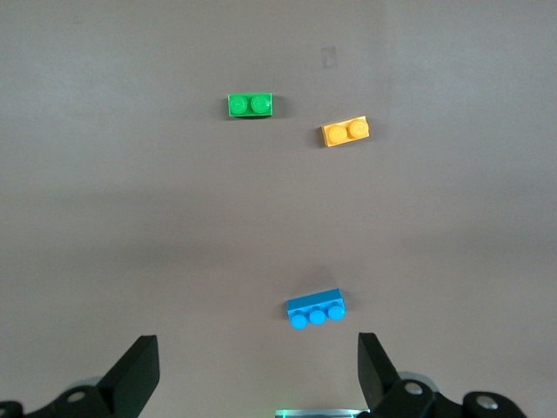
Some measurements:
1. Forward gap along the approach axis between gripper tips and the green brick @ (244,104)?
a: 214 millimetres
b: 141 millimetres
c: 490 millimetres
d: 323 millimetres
d
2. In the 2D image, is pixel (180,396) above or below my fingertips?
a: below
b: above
a
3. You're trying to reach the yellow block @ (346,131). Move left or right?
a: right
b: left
a
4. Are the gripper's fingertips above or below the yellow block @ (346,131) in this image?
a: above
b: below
b
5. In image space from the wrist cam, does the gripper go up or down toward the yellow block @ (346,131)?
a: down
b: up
b
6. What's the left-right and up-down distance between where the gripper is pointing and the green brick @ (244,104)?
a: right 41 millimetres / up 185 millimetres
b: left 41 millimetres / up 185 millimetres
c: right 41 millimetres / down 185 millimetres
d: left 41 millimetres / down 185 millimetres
b
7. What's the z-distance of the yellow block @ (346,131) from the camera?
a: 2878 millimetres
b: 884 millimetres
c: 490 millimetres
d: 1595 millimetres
c
